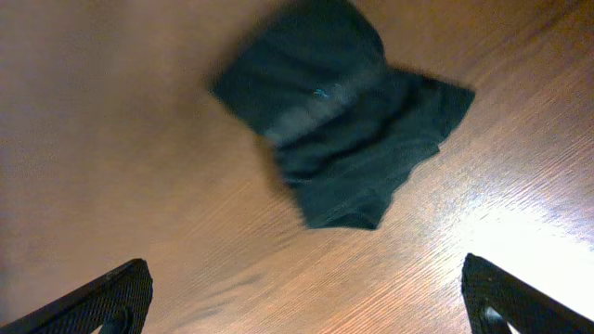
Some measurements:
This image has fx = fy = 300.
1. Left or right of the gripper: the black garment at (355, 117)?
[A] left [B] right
[B] right
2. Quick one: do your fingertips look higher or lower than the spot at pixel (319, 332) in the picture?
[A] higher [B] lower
[A] higher
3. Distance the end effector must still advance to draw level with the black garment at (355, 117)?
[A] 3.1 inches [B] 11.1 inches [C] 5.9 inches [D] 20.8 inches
[C] 5.9 inches
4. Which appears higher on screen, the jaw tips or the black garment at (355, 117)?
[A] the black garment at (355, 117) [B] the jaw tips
[A] the black garment at (355, 117)
